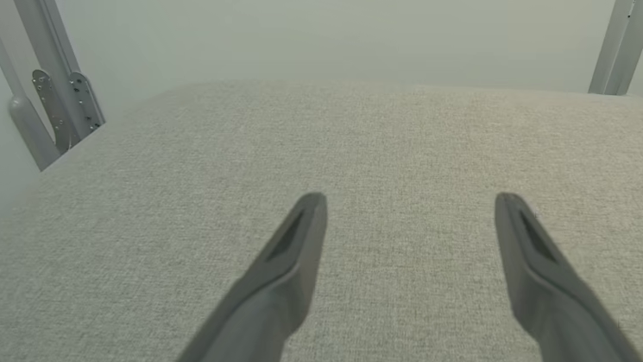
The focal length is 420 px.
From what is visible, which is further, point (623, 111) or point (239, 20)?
point (239, 20)

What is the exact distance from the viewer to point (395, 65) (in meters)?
0.755

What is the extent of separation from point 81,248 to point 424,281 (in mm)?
204

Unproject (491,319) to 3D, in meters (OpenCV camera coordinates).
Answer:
(0.084, 0.069, 0.197)

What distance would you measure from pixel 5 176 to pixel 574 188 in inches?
32.87

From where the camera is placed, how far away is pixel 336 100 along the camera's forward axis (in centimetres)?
42.2

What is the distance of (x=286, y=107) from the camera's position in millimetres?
415

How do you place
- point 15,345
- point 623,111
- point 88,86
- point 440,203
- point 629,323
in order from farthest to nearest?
point 88,86, point 623,111, point 440,203, point 15,345, point 629,323

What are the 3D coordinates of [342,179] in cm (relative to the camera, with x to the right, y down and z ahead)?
(1.6, -0.1, 30.1)

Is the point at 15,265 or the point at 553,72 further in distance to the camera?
the point at 553,72

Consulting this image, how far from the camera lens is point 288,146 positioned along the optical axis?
0.346 metres

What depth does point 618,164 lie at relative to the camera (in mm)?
286

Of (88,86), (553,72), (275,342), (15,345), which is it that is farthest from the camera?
(88,86)

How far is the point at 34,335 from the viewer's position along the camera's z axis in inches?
8.89

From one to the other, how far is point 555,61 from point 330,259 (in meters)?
0.665

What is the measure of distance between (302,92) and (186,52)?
454mm

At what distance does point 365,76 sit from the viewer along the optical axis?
778mm

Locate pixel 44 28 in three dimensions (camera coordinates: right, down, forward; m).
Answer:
(-0.482, -0.268, 0.816)

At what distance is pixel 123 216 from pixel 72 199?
5.5 centimetres

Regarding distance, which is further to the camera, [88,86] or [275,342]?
[88,86]

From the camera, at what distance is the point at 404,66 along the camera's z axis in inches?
29.60

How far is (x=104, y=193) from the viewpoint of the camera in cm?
32.4

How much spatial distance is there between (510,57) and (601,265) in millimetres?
589
